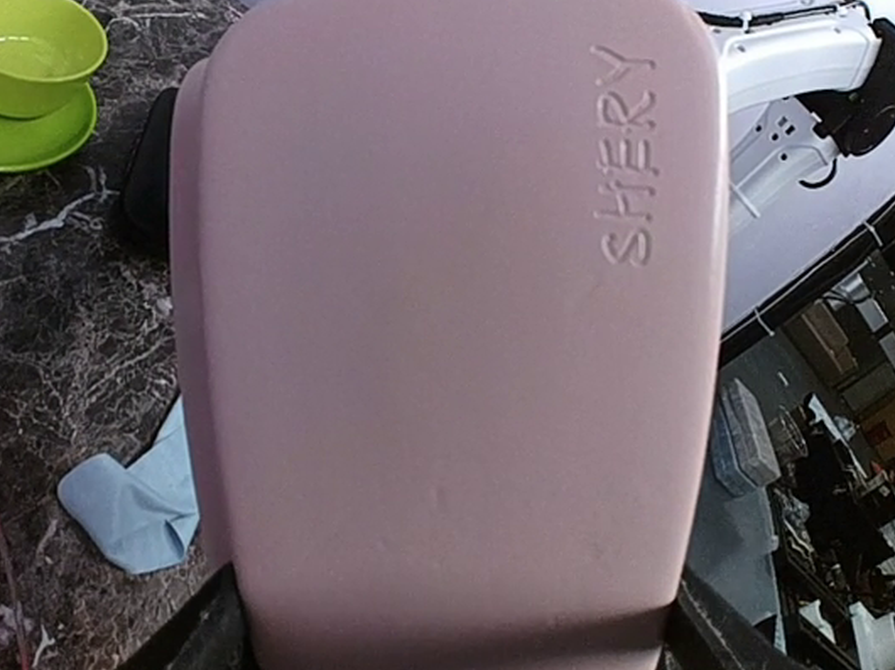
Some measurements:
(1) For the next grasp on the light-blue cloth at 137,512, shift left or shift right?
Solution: left
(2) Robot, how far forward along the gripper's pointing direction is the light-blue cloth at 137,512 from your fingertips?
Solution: 9.4 cm
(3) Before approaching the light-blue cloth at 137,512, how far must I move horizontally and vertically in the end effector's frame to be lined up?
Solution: 13.5 cm to the left; 9.0 cm down
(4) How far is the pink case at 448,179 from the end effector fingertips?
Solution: 7.1 cm
